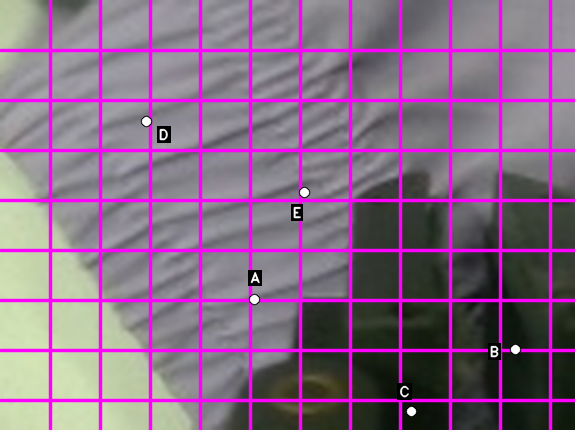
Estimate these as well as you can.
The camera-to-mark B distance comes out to 86 millimeters.
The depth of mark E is 142 millimeters.
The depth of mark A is 137 millimeters.
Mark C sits 78 millimeters from the camera.
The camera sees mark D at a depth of 149 millimeters.
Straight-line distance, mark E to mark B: 62 millimeters.
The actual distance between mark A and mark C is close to 61 millimeters.
